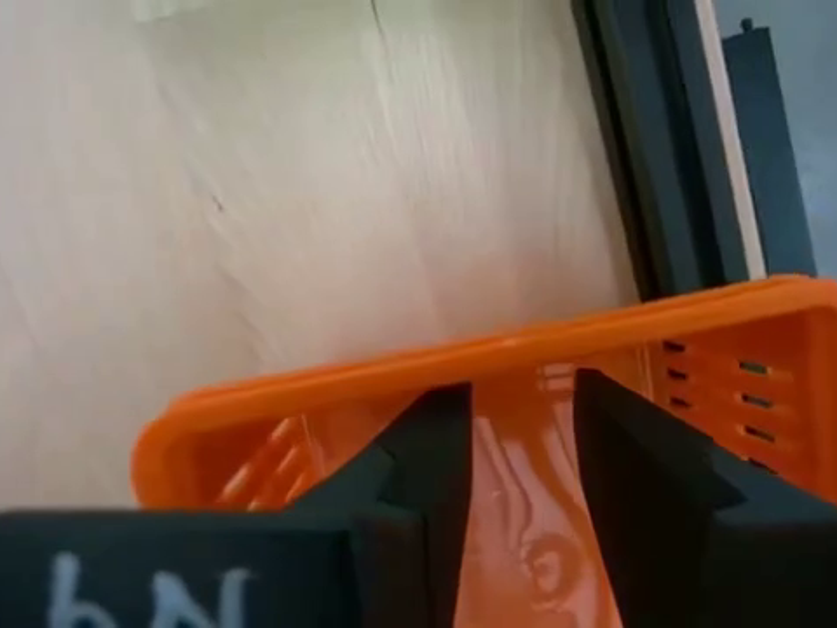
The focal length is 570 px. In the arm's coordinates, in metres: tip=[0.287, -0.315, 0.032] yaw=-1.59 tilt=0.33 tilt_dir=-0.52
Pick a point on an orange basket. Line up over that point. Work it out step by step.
Orange basket: at (747, 354)
Where the gripper would land: (486, 384)
Offset right in the picture ≈ 0.042 m
Offset up in the picture ≈ 0.012 m
Picture right, in the arm's axes = (cos(yaw), sin(yaw)) = (cos(-1.59), sin(-1.59)) = (-0.019, -1.000)
Picture up, in the arm's axes = (-sin(yaw), cos(yaw)) = (1.000, -0.019)
Move = offset right * picture right + offset up * picture up = 0.042 * (-0.019, -1.000) + 0.012 * (1.000, -0.019) = (0.011, -0.042) m
New position = tip + move = (0.287, -0.315) + (0.011, -0.042) = (0.298, -0.357) m
Length of the move = sqrt(0.011^2 + (-0.042)^2) = 0.043 m
Lined up already (within 0.02 m)? 0.043 >= 0.02, so no
